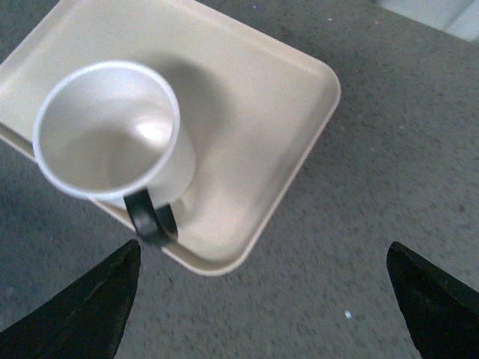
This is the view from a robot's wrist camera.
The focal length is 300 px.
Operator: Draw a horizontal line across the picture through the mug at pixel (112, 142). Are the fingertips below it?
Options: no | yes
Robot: yes
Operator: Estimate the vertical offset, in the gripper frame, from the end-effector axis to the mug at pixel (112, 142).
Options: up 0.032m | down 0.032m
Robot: down 0.032m
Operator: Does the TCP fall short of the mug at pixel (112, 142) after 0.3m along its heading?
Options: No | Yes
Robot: No
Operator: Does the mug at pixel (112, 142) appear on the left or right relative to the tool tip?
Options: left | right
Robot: left
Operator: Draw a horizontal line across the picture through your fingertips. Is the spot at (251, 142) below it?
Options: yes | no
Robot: no
